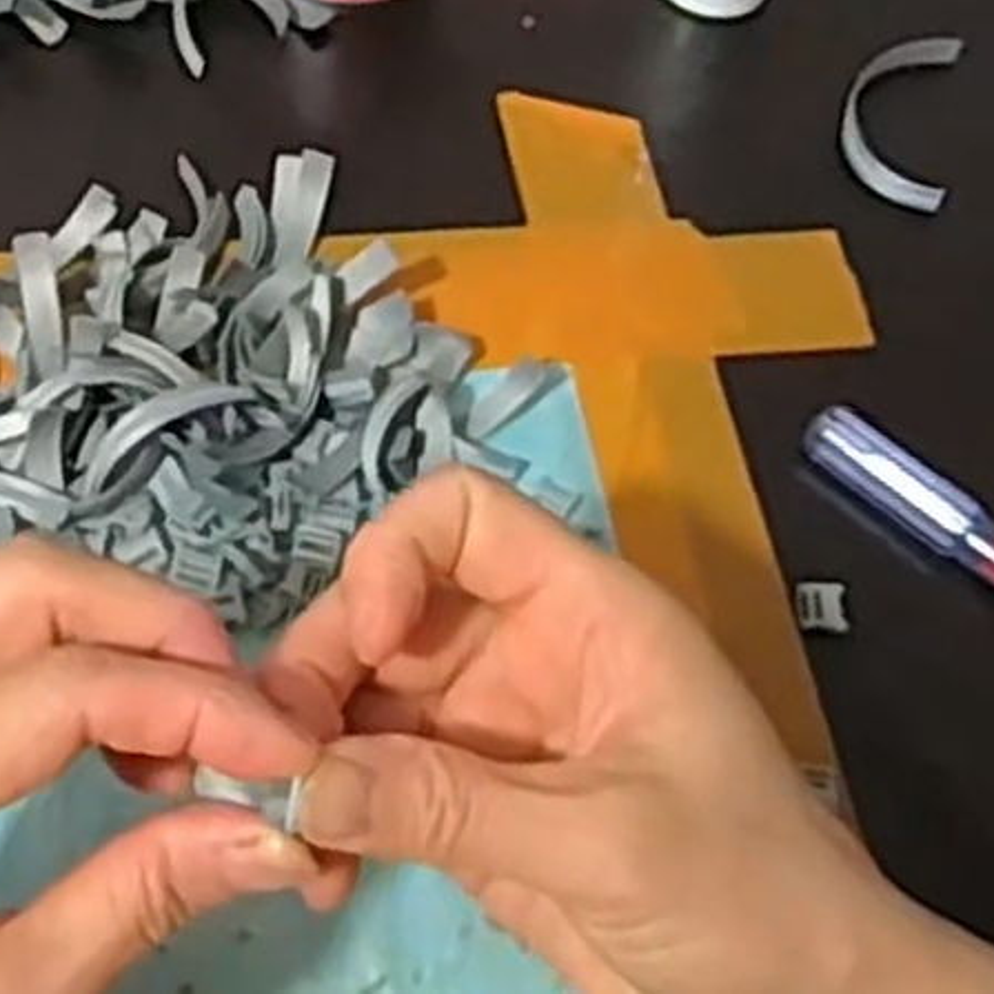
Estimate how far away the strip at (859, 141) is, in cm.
52.0
